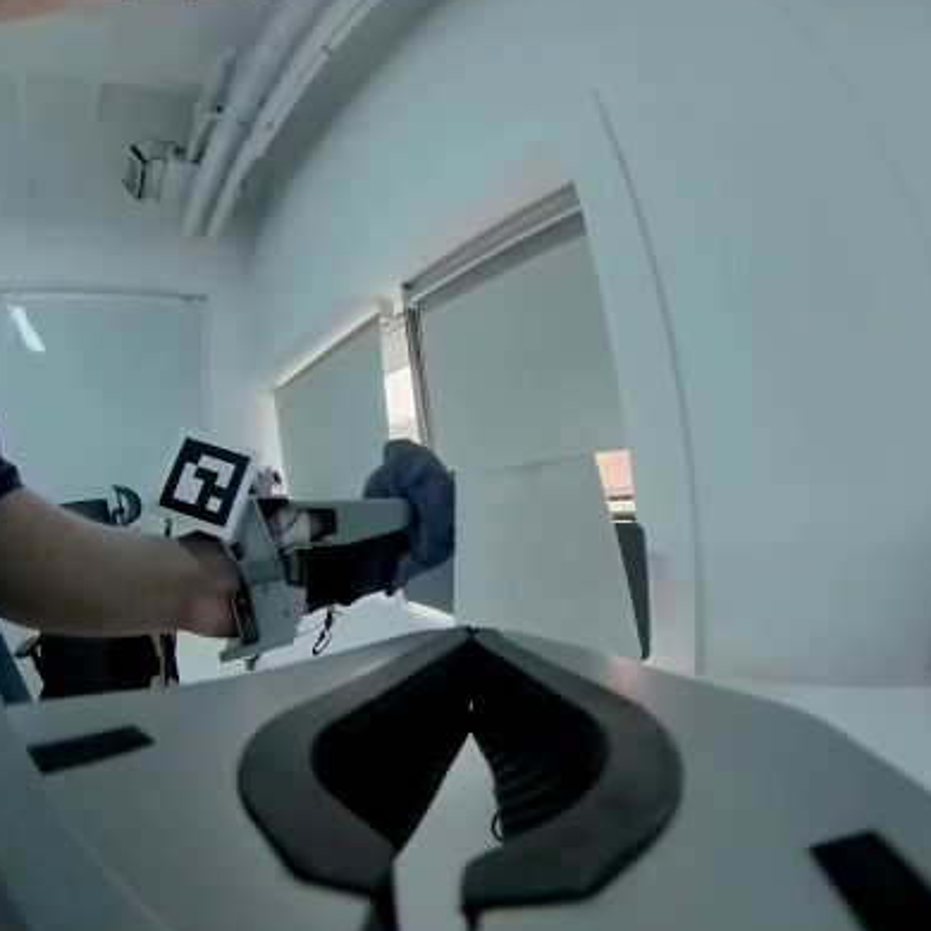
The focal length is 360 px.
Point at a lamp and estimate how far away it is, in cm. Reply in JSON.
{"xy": [545, 555], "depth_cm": 24.6}
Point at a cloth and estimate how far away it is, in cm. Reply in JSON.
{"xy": [423, 504], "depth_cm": 29.7}
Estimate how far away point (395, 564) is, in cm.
29.8
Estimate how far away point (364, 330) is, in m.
1.35
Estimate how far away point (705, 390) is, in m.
0.50
